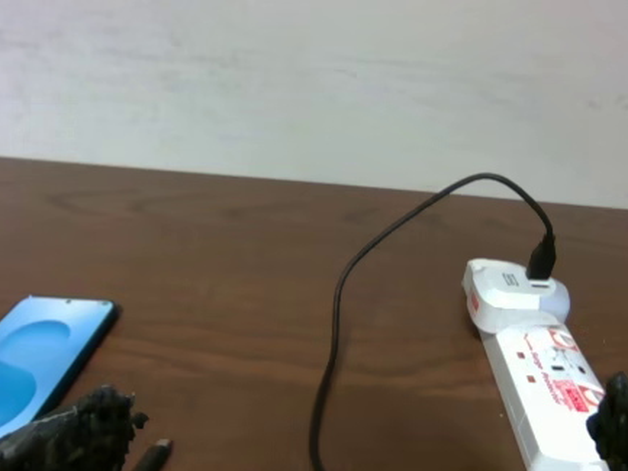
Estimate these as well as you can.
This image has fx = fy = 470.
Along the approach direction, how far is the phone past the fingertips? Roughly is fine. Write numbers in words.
fifteen centimetres
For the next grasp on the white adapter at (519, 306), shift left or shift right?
right
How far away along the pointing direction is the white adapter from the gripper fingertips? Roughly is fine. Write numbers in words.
twenty-three centimetres
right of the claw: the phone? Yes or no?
no
